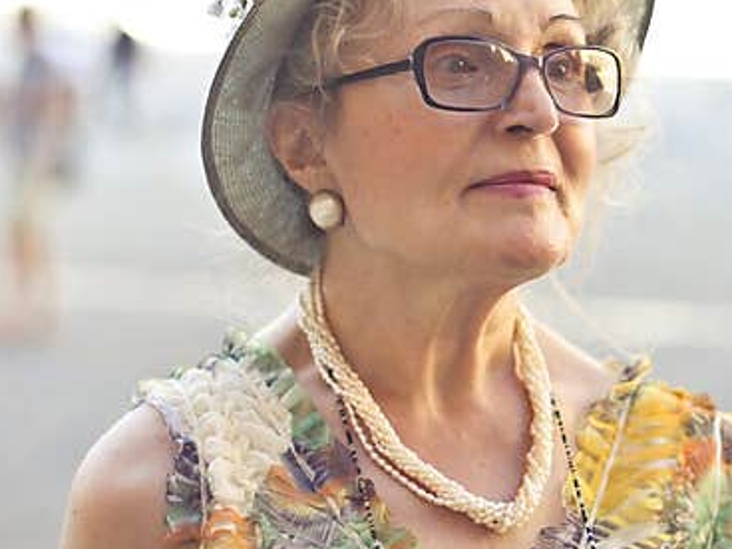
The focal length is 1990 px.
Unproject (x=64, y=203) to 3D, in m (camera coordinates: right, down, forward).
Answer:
(-2.20, -0.52, 14.73)

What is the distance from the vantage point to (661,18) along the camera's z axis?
16.6m

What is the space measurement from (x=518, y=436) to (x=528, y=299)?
1.45 feet

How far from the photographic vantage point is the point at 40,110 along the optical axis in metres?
8.65

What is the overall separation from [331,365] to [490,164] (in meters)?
0.24

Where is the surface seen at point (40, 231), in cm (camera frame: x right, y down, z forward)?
(-151, -20, 938)

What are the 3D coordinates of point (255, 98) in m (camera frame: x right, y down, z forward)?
(-0.10, -0.16, 1.80)

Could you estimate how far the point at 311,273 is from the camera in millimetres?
1872

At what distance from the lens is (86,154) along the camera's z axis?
1560cm

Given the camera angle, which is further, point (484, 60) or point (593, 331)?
point (593, 331)

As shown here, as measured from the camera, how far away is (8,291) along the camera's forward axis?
965 centimetres

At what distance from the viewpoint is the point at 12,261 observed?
9494 mm

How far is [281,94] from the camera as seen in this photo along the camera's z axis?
1796mm

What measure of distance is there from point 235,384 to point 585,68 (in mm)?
407

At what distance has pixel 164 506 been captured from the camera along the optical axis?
1.64 m

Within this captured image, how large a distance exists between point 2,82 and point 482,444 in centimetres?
1533

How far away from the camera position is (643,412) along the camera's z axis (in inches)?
71.8

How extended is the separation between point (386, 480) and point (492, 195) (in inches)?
10.3

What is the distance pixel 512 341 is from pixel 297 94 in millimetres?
312
